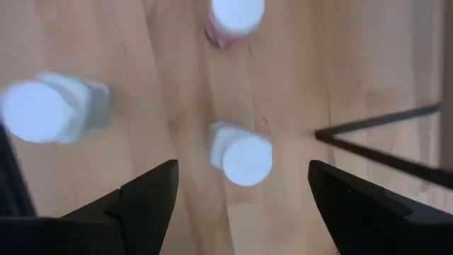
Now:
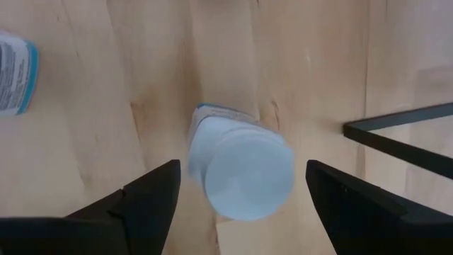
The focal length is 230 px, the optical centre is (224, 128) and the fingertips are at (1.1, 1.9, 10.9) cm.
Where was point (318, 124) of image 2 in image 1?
[296, 132]
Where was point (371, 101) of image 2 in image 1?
[334, 114]
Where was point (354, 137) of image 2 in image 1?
[325, 139]
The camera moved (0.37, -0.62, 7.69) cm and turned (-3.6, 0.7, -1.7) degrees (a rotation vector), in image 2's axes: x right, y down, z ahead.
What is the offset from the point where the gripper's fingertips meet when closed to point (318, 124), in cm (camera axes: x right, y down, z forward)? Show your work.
In image 1: (296, 132)
Lens distortion: small
With the camera's turn undone = (296, 132) rotated by (3.6, -0.7, 1.7) degrees = (293, 120)
Parallax in x = 293 - 318 = -25 px
Pixels from centre = 293 - 224 = 69 px
Depth = (focal length * move right - pixels from centre * move ahead) / parallax = (230 * 0.37 - 69 * 7.69) / (-25) = (85.1 - 530.61) / (-25) = -445.51 / (-25) = 17.8 cm
Right of the camera = (x - centre x) * depth / focal length = (318 - 224) * 17.8 / 230 = 7.3 cm
Down from the camera = (y - centre y) * depth / focal length = (124 - 128) * 17.8 / 230 = -0.3 cm
Offset = (right, down, depth) - fingertips = (7.3, -0.3, 17.8) - (1.1, 1.9, 10.9) = (6.2, -2.2, 6.9) cm
Between the fingers? no
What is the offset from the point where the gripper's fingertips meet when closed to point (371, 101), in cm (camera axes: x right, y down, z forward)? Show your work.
In image 1: (334, 114)
Lens distortion: small
With the camera's turn undone = (334, 114) rotated by (3.6, -0.7, 1.7) degrees = (332, 103)
Parallax in x = 332 - 371 = -39 px
Pixels from centre = 332 - 224 = 108 px
Depth = (focal length * move right - pixels from centre * move ahead) / parallax = (230 * 0.37 - 108 * 7.69) / (-39) = (85.1 - 830.52) / (-39) = -745.42 / (-39) = 19.1 cm
Right of the camera = (x - centre x) * depth / focal length = (371 - 224) * 19.1 / 230 = 12.2 cm
Down from the camera = (y - centre y) * depth / focal length = (101 - 128) * 19.1 / 230 = -2.2 cm
Offset = (right, down, depth) - fingertips = (12.2, -2.2, 19.1) - (1.1, 1.9, 10.9) = (11.1, -4.1, 8.2) cm
Between the fingers? no
